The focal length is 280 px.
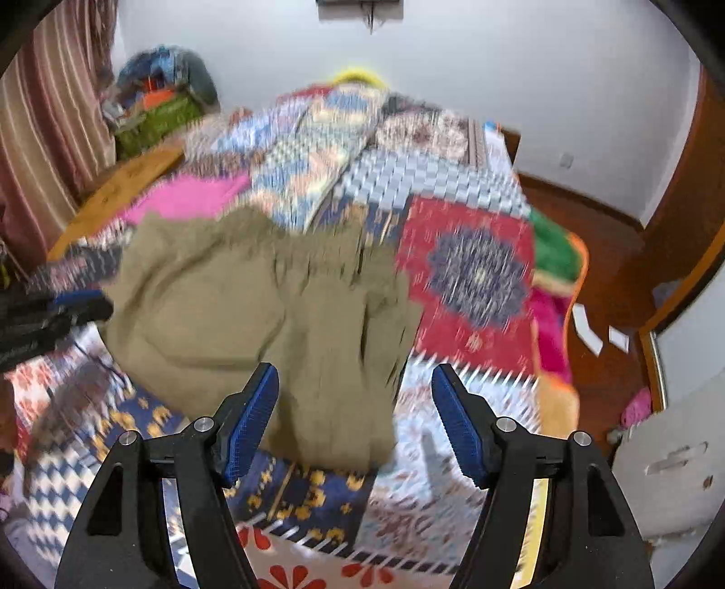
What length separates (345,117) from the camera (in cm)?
52.7

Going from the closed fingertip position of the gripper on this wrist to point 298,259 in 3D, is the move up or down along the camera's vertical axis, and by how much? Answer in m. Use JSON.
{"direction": "up", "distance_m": 0.072}

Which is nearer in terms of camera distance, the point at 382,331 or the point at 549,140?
the point at 382,331

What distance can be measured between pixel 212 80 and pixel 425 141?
1576 millimetres

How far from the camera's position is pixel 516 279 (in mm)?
269

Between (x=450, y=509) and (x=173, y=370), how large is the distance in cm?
20.5

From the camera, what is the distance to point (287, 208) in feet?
1.023

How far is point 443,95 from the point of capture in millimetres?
1114

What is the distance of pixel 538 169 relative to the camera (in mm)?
1287

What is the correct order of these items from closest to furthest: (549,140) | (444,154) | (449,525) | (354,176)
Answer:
(449,525), (354,176), (444,154), (549,140)

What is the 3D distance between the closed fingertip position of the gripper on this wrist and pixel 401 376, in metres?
0.096

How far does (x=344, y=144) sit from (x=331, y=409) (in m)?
0.387

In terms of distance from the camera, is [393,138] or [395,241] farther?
[393,138]

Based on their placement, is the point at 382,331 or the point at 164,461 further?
the point at 382,331

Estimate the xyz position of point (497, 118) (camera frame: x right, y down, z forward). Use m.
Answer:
(0.768, -0.982, 1.130)

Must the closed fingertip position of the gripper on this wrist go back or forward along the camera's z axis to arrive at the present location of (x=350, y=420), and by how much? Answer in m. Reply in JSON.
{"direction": "forward", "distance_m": 0.029}

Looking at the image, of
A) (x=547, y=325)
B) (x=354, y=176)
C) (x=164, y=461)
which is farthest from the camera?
(x=354, y=176)

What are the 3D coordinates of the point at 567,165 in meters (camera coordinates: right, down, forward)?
(1.293, -0.825, 1.179)

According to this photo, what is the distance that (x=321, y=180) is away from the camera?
332 millimetres

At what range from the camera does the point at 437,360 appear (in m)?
0.225

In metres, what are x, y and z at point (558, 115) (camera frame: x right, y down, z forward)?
(1.109, -1.015, 0.963)

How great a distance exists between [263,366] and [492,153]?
514mm

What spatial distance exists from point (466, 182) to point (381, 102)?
1.402 feet

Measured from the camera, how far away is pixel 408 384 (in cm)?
21.2

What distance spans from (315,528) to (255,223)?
9.90 inches

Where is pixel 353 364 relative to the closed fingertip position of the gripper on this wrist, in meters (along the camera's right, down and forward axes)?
(-0.002, 0.005, 0.052)

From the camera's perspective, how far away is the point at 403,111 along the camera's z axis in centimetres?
52.2
